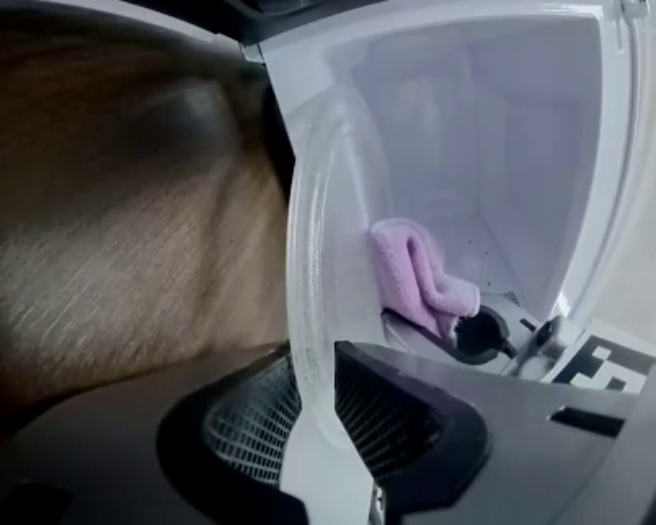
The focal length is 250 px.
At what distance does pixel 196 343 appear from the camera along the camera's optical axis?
9.6cm

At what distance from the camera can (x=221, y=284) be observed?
0.369 ft

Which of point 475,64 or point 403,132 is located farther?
point 403,132

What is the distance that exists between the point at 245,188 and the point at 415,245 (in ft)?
0.419

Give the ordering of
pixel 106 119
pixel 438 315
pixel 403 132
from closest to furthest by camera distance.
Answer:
pixel 106 119 < pixel 438 315 < pixel 403 132

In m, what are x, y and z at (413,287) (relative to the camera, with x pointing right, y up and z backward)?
(0.061, -0.019, -0.172)

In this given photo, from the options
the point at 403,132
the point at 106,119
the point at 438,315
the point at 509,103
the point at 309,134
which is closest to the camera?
the point at 106,119

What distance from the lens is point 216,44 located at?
9.6 cm

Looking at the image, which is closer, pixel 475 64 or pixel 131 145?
pixel 131 145

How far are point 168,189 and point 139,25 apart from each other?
0.069 metres

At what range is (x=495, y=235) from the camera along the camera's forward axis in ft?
1.130

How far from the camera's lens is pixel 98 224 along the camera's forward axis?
0.057 meters

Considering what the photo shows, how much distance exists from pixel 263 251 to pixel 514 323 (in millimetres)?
189

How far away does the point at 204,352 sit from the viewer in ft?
0.328

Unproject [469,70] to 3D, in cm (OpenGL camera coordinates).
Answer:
(20.7, 26.5, -26.1)

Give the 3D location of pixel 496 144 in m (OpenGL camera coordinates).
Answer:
(0.248, 0.163, -0.293)

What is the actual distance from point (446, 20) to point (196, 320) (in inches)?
7.67

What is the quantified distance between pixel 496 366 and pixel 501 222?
27.1 centimetres

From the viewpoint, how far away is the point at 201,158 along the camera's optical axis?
9.8 cm

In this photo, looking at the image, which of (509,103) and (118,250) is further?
(509,103)

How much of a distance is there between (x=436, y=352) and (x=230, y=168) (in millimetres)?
177

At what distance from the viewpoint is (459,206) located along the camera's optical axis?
1.325 feet

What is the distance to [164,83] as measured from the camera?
0.072 m
